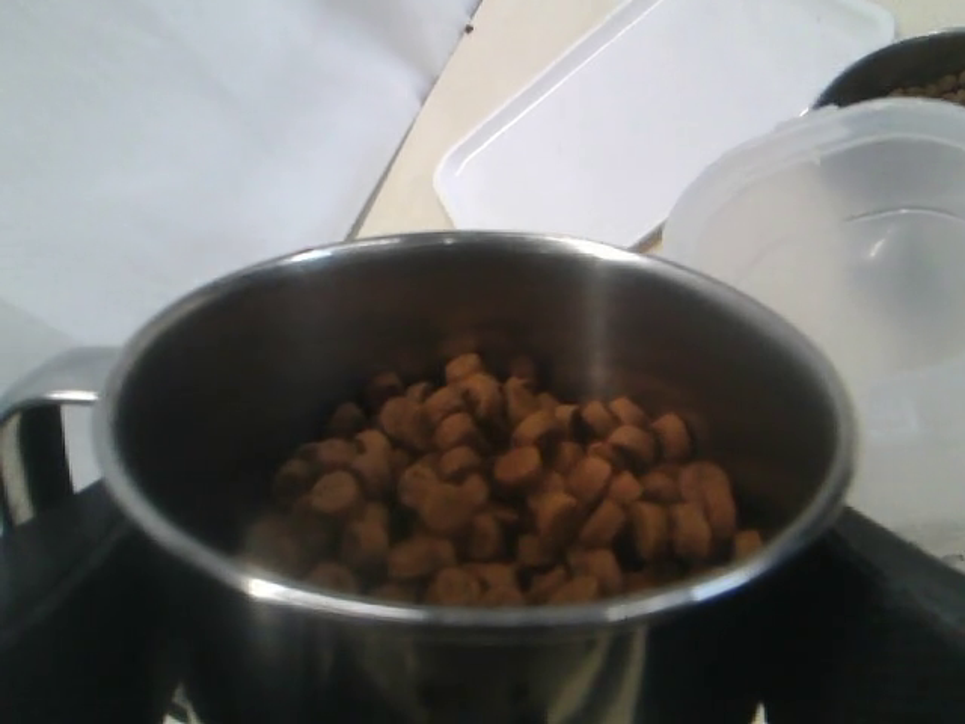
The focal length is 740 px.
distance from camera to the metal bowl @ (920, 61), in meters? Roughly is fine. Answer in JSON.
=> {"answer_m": 0.30}
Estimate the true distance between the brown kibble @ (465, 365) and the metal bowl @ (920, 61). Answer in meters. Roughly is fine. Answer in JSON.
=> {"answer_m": 0.27}
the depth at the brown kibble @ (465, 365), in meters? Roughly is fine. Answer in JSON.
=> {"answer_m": 0.14}
